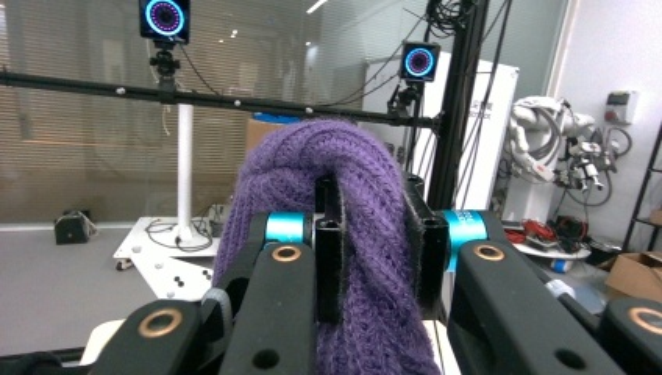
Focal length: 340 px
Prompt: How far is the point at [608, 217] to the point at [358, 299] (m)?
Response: 3.56

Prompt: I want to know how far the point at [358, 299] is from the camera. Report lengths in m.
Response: 0.08

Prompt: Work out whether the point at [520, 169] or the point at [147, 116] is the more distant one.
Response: point at [520, 169]

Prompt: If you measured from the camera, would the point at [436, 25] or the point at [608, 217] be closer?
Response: point at [436, 25]

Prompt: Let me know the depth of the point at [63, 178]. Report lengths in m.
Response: 2.17

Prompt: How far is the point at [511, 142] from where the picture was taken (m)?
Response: 2.47

